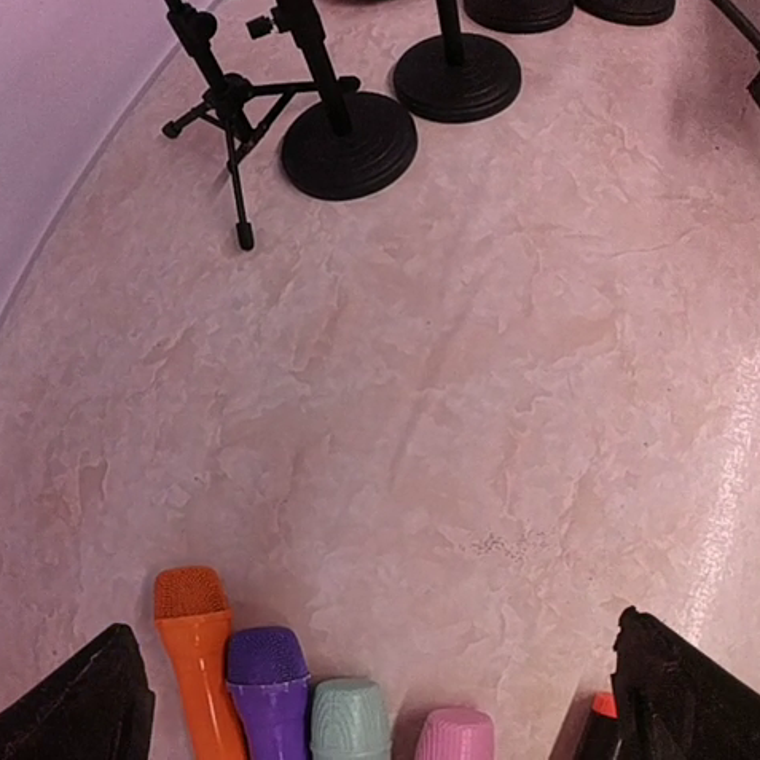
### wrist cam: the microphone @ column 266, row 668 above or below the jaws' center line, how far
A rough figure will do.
Down by 17 centimeters

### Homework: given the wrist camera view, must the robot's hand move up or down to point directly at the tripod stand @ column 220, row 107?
Up

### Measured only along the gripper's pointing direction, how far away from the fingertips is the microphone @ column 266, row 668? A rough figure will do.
Approximately 12 centimeters

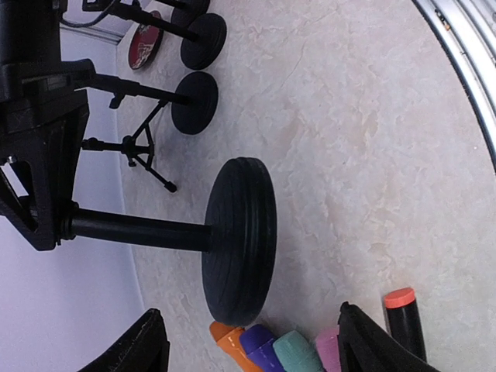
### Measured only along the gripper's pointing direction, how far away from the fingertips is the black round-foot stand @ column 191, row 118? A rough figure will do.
Approximately 39 centimeters

